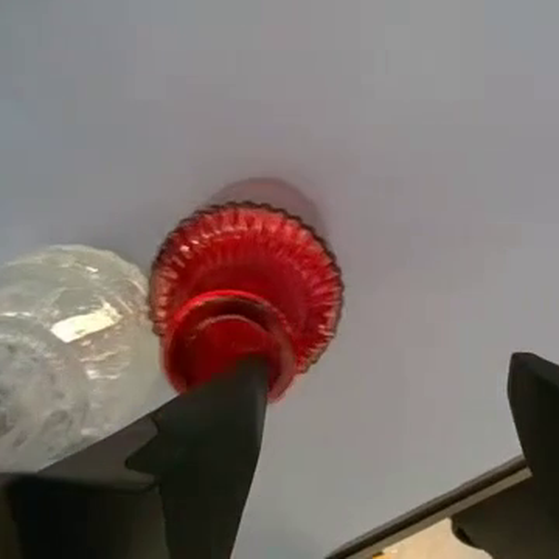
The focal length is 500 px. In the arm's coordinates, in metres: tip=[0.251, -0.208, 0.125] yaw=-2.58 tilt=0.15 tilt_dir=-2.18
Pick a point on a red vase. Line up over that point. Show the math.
Red vase: at (246, 295)
Going straight down, the gripper lands at: (323, 246)
Gap right in the image ~ -0.029 m
Gap up in the image ~ 0.014 m, after correcting for the viewing angle (in raw pixels, the point is below the landing spot)
Image right, in the arm's axes = (cos(yaw), sin(yaw)) = (cos(-2.58), sin(-2.58)) = (-0.846, -0.533)
Image up, in the arm's axes = (-sin(yaw), cos(yaw)) = (0.533, -0.846)
Move = gap right * image right + gap up * image up = -0.029 * (-0.846, -0.533) + 0.014 * (0.533, -0.846) = (0.032, 0.004) m
Target = tip + move = (0.251, -0.208) + (0.032, 0.004) = (0.283, -0.204) m
Distance to move = sqrt(0.032**2 + 0.004**2) = 0.032 m
Lined up before the move (within 0.02 m)? 0.032 >= 0.02, so no
